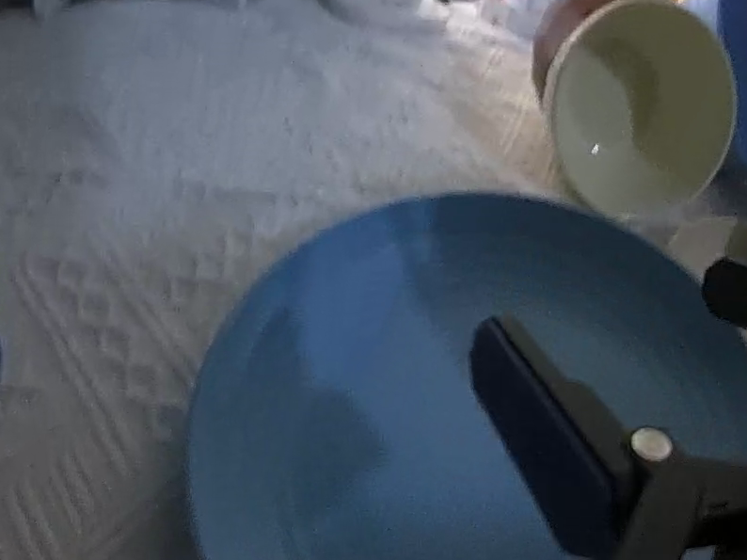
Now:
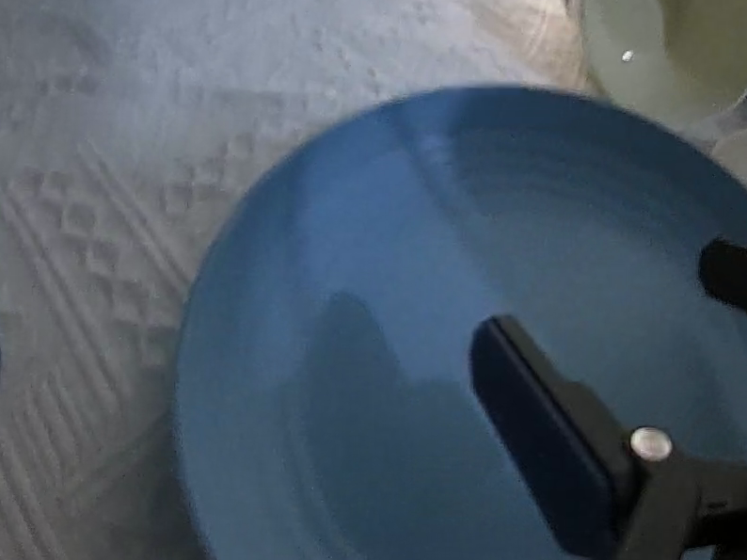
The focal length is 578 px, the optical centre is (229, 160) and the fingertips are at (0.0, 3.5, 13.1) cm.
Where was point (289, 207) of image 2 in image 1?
[290, 295]
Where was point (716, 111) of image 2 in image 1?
[680, 200]
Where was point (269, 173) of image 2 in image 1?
[269, 268]
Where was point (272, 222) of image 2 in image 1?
[274, 309]
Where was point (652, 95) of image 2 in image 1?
[618, 188]
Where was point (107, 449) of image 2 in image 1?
[123, 509]
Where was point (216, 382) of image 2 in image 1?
[222, 448]
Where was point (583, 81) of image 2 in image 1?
[553, 176]
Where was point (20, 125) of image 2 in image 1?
[36, 213]
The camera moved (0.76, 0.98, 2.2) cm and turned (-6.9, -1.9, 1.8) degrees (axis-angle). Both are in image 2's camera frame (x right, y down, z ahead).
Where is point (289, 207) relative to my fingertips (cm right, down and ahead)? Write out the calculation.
In image 1: (290, 295)
Lens distortion: too large to triangulate
Estimated depth ~ 15.8 cm
Right of the camera = (x - centre x) * depth / focal length = (289 - 229) * 15.8 / 578 = 1.6 cm
Down from the camera = (y - centre y) * depth / focal length = (207 - 160) * 15.8 / 578 = 1.3 cm
Offset = (right, down, depth) - fingertips = (1.6, 1.3, 15.8) - (0.0, 3.5, 13.1) = (1.6, -2.2, 2.7) cm
Between the fingers? no
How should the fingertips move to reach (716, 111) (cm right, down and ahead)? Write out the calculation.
In image 1: (680, 200)
Lens distortion: too large to triangulate
Estimated depth ~ 21.3 cm
Right of the camera ~ 24.5 cm
Down from the camera ~ -2.4 cm
Offset = (right, down, depth) - fingertips = (24.5, -2.4, 21.3) - (0.0, 3.5, 13.1) = (24.5, -5.9, 8.2) cm
Between the fingers? no
